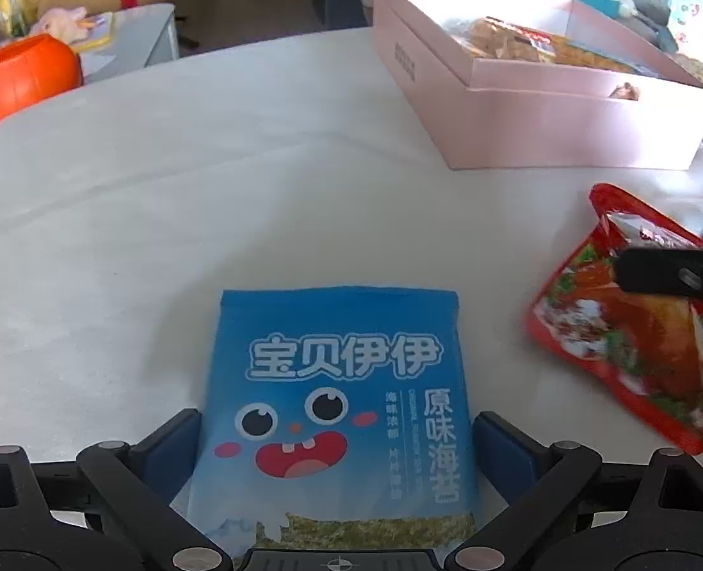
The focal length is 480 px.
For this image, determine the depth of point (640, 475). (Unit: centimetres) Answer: Its depth is about 7.8 centimetres.
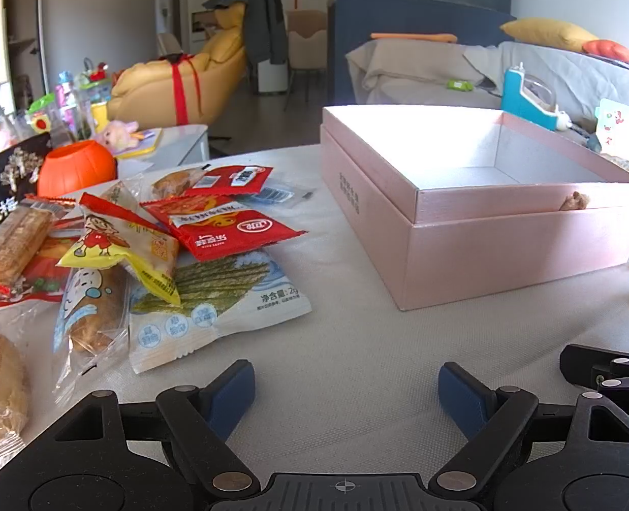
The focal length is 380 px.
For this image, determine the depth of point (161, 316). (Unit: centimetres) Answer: Its depth is about 17.3 centimetres.
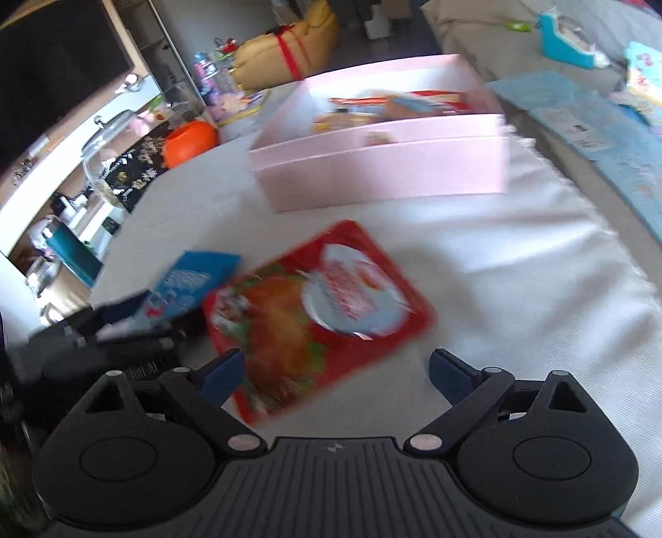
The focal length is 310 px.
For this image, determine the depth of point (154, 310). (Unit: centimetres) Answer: Its depth is about 22.3 centimetres.
